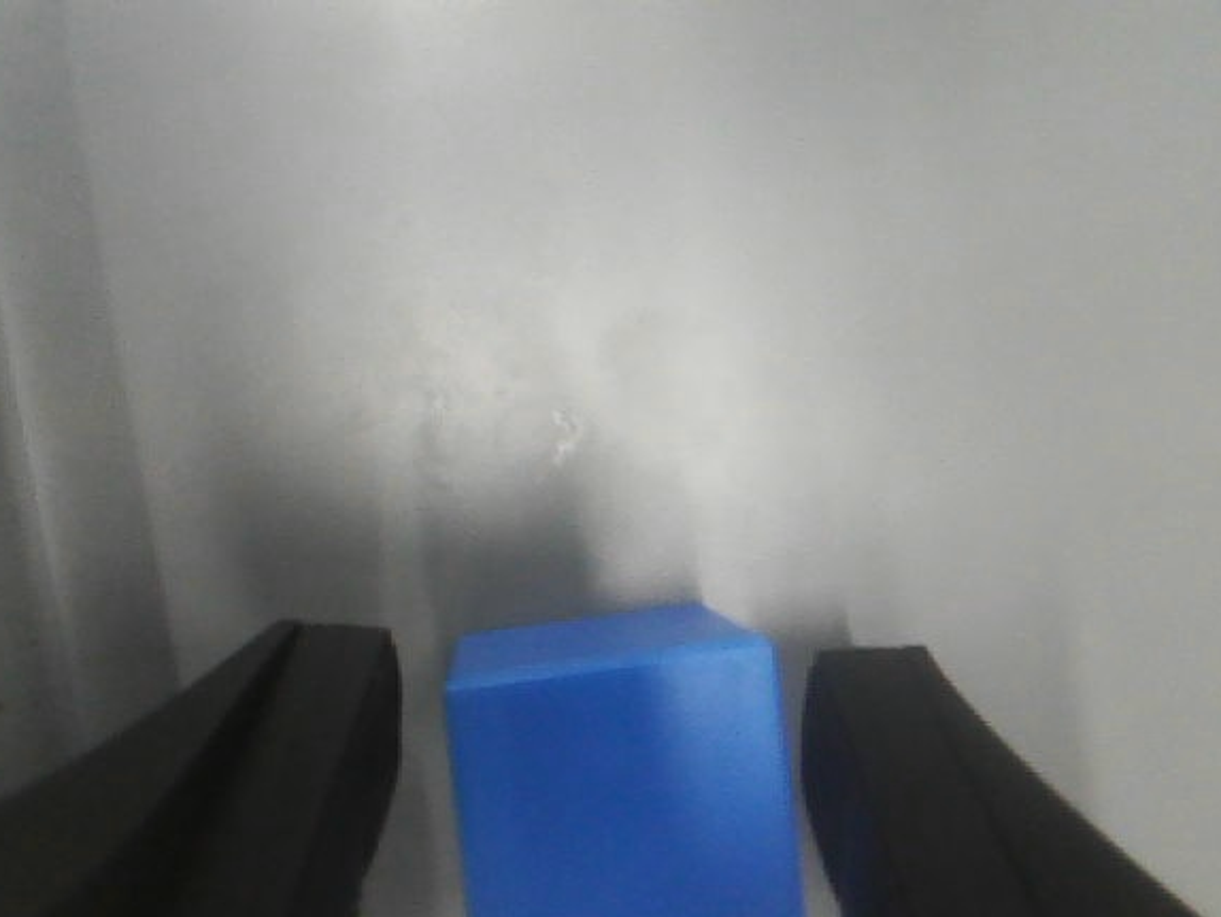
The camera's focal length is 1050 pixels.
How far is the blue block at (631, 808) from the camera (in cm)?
10.8
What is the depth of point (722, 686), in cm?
11.0
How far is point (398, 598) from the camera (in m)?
0.137
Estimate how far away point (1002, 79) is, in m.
0.144
